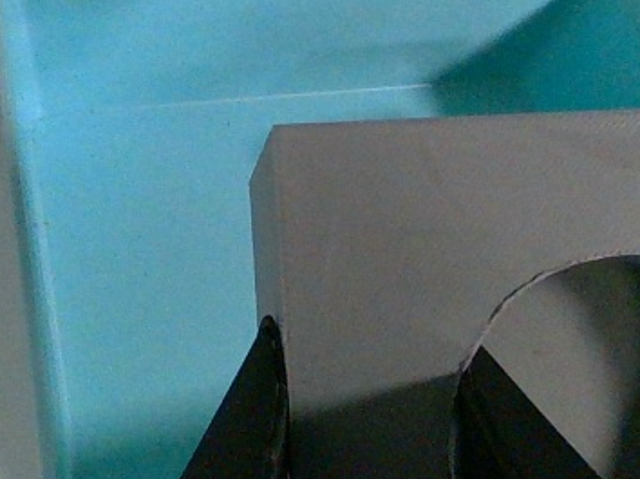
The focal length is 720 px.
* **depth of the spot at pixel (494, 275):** 9.1 cm.
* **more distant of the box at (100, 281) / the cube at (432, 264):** The box.
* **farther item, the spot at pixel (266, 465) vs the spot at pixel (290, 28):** The spot at pixel (290, 28).
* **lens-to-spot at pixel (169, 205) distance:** 34.4 cm.
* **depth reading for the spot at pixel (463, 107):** 43.4 cm.
